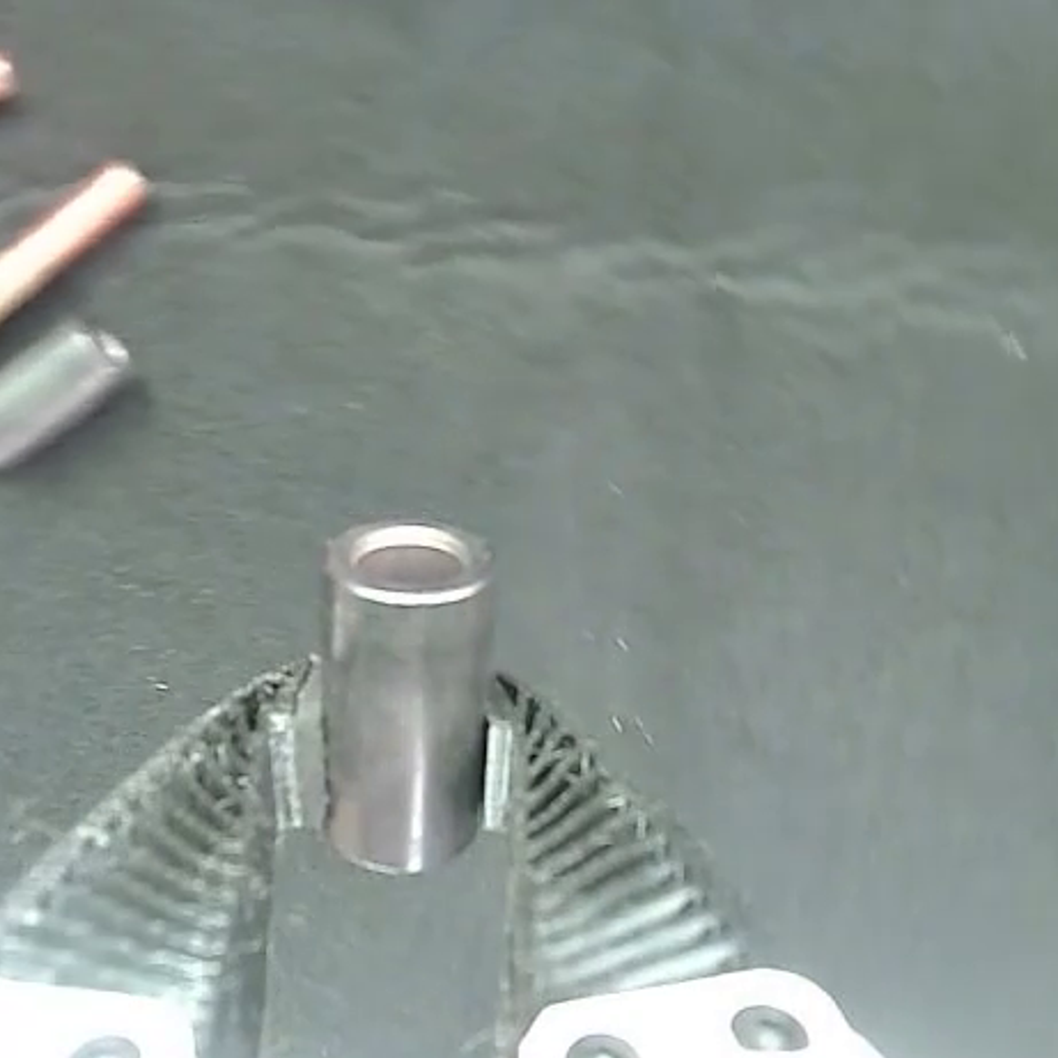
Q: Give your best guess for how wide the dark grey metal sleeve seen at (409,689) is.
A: 1.9cm
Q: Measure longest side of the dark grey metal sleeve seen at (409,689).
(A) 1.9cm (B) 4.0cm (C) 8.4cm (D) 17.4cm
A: B
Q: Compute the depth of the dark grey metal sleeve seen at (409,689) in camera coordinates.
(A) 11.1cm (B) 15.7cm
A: A
